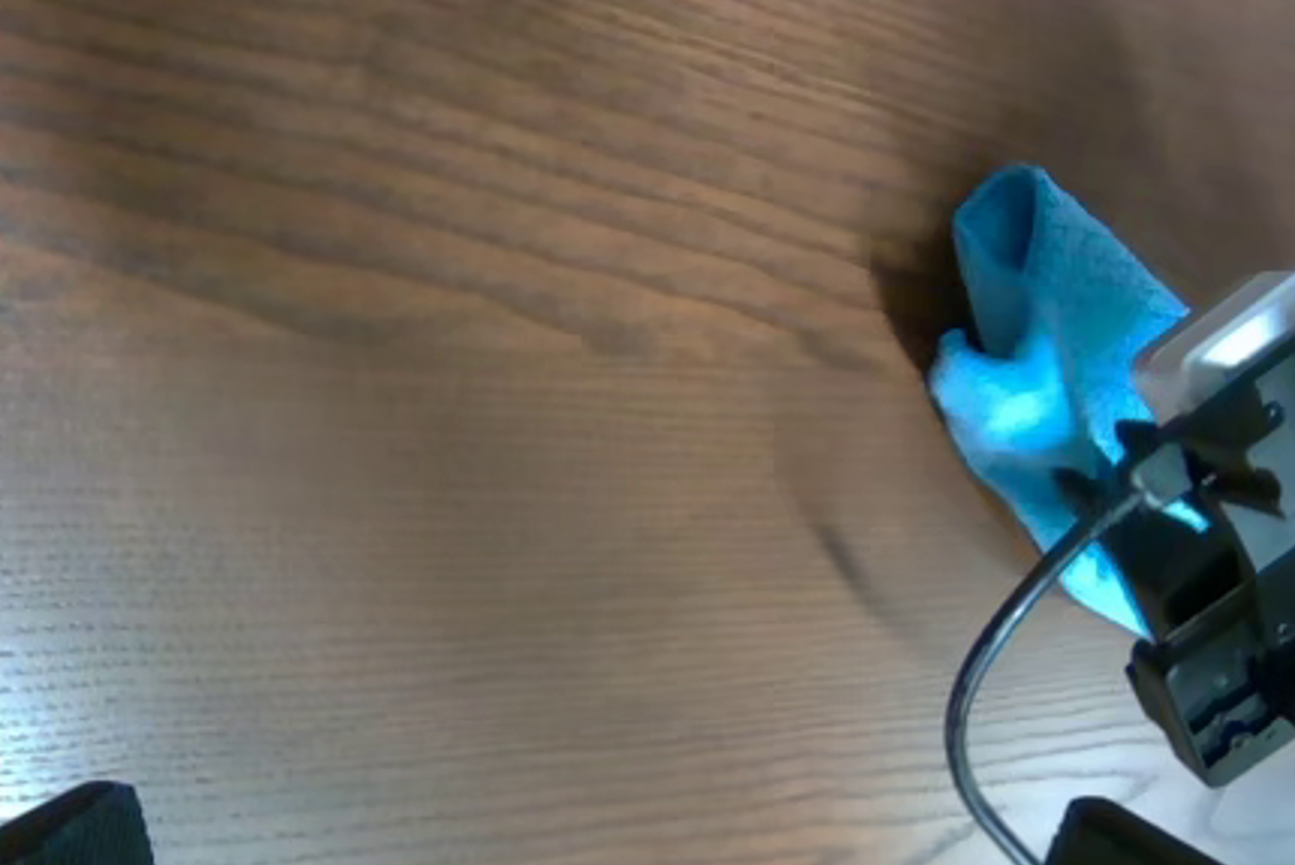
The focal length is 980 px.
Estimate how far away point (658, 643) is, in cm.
31.8
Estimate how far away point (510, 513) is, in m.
0.29
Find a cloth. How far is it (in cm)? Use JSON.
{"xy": [1073, 308], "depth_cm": 32.0}
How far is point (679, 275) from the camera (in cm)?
30.3
